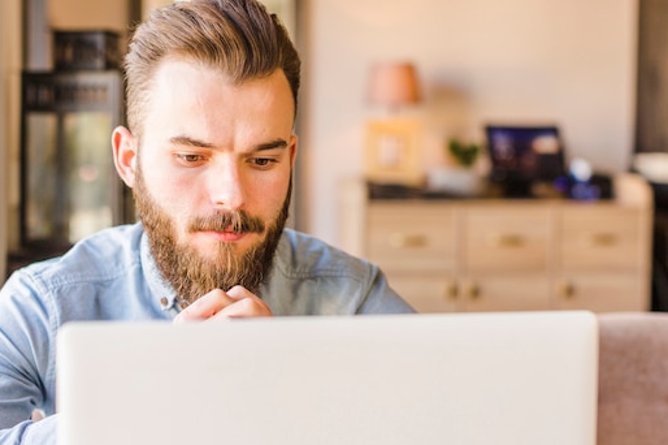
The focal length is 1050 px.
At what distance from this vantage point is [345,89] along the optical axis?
5032 mm

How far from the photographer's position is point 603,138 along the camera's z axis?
17.1 ft

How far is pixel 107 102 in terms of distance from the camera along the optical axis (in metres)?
2.93

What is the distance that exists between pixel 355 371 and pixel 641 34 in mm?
4711

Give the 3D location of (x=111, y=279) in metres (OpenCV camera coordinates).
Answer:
(-0.31, 0.08, 1.44)

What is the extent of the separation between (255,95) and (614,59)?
4.23 m

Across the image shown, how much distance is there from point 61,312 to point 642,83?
14.0 feet

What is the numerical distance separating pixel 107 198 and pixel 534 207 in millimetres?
2277

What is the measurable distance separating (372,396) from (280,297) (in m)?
0.74

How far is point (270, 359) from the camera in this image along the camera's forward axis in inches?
28.7

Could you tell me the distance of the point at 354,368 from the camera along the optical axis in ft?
2.45

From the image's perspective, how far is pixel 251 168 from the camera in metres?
1.25

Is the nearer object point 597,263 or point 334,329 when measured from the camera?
point 334,329

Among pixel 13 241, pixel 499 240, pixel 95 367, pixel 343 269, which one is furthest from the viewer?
pixel 499 240

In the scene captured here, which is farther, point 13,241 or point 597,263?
point 597,263

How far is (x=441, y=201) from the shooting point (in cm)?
460

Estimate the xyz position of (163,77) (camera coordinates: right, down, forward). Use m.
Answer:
(-0.21, -0.18, 1.29)

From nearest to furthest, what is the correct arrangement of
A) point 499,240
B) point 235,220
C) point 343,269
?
1. point 235,220
2. point 343,269
3. point 499,240

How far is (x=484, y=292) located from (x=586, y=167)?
2.69 ft

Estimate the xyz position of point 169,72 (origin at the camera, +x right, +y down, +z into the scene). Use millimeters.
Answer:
(-202, -184, 1283)

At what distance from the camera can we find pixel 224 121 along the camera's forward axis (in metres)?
1.23

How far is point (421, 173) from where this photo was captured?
5.07 m

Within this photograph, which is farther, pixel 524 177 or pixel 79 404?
pixel 524 177
